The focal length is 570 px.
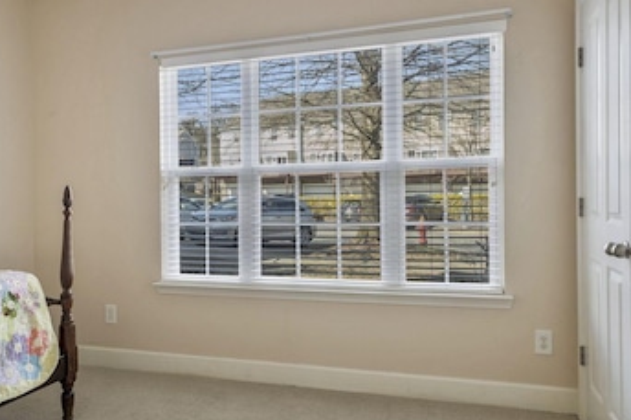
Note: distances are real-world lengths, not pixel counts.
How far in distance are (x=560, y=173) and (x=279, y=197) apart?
152cm

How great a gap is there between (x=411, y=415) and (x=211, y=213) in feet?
5.47

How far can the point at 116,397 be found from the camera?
121 inches

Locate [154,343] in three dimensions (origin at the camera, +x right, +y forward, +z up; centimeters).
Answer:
(-105, 358, -87)

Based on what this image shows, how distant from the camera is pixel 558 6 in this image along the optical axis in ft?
9.71

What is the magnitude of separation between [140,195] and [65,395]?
4.59ft

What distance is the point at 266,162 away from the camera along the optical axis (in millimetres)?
3428

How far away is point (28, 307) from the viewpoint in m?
2.49

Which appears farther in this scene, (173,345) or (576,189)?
(173,345)

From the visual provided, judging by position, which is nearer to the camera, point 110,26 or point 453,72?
point 453,72

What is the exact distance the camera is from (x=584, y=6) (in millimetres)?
2758

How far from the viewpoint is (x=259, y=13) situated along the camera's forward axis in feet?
11.1

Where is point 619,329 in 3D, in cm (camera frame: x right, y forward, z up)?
(113, 218, -45)

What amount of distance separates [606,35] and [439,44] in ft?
3.13

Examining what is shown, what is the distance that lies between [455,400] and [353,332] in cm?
65

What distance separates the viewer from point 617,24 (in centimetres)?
217

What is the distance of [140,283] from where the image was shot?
3.61 m

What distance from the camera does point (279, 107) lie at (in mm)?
3402

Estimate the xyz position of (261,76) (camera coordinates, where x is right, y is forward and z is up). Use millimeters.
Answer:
(-335, 3425, 803)

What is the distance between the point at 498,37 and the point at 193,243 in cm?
212

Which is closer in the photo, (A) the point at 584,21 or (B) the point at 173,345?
(A) the point at 584,21
